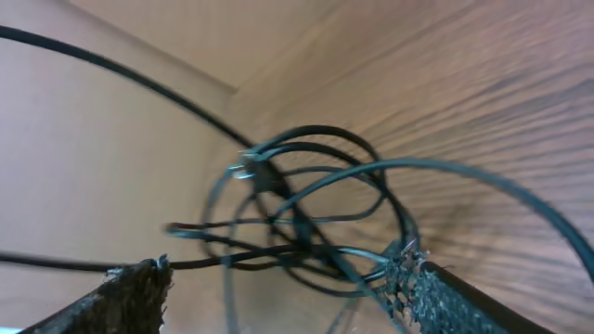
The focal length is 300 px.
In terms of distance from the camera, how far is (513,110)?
214mm

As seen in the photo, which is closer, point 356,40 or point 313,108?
point 356,40

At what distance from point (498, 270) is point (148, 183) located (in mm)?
863

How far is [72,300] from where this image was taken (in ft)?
2.439

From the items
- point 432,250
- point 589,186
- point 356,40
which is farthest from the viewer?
point 356,40

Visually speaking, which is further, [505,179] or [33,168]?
[33,168]

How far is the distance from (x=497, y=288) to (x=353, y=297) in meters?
0.131

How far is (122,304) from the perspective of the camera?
6.9 cm

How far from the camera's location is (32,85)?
74.0 cm

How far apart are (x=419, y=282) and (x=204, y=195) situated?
0.846m

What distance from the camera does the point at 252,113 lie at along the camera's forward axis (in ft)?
2.419

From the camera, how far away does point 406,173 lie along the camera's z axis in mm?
279

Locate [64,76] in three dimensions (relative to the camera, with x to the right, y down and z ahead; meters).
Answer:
(-0.598, -0.231, 0.775)

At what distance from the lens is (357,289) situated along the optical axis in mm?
283

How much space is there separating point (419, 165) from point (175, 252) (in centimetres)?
80.4

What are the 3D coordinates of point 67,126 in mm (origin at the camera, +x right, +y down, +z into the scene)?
(-588, -101, 772)

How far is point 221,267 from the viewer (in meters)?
0.596

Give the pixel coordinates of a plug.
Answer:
[255, 172]
